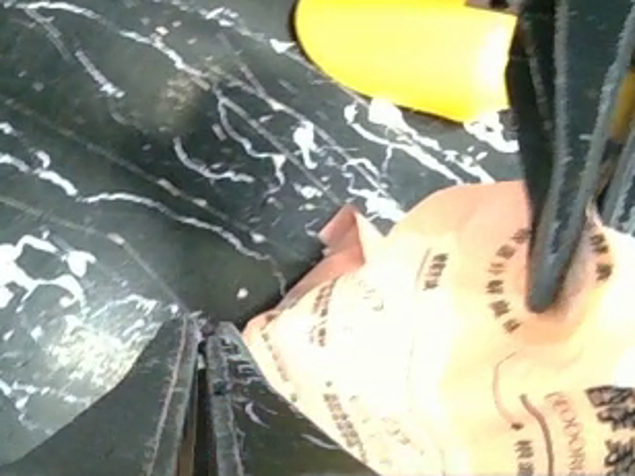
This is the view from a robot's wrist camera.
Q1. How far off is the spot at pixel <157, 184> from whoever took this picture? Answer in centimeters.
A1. 35.0 centimeters

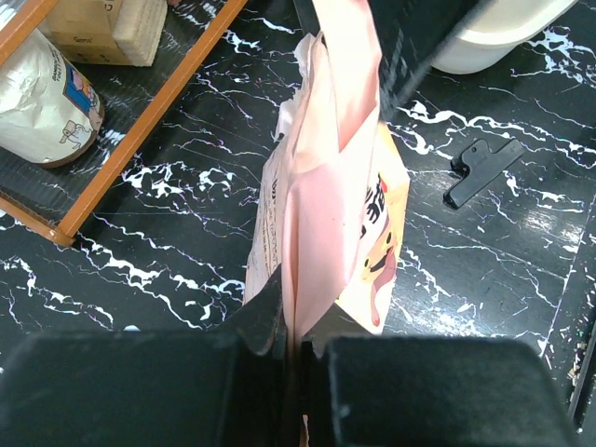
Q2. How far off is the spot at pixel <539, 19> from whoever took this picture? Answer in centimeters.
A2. 33.9 centimeters

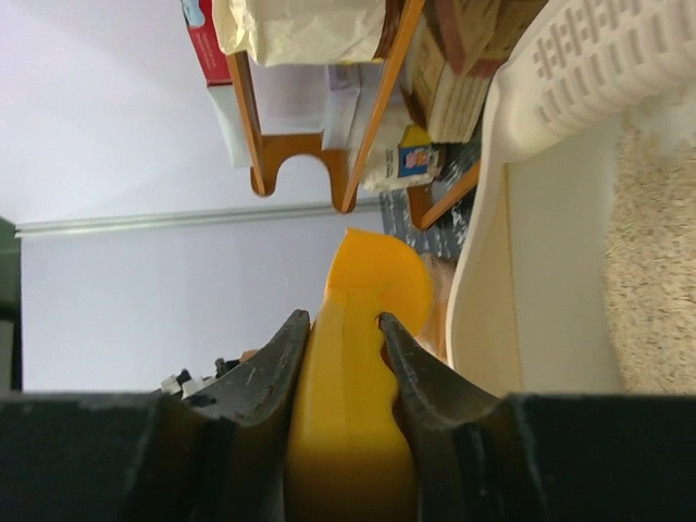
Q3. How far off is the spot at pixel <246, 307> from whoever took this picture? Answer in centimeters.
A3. 111.0 centimeters

